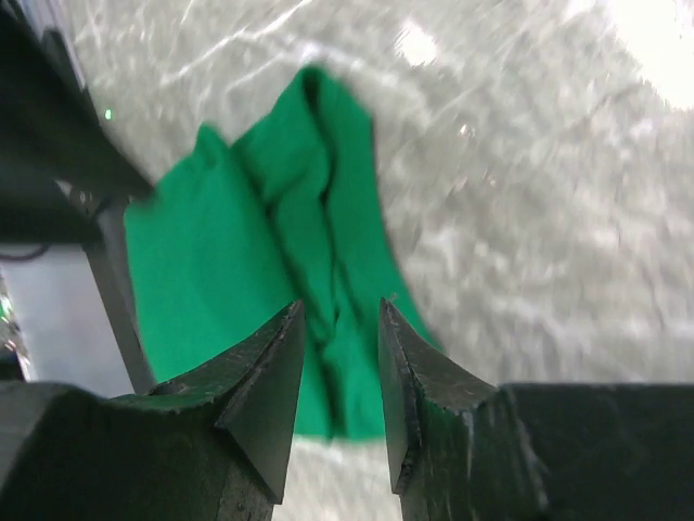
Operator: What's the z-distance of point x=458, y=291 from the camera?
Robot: ~21.3 centimetres
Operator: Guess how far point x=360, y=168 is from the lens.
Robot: ~23.3 centimetres
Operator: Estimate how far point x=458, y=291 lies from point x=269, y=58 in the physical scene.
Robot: ~18.5 centimetres
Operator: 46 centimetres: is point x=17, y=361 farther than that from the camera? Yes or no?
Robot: yes
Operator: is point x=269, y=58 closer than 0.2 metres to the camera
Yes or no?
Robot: no
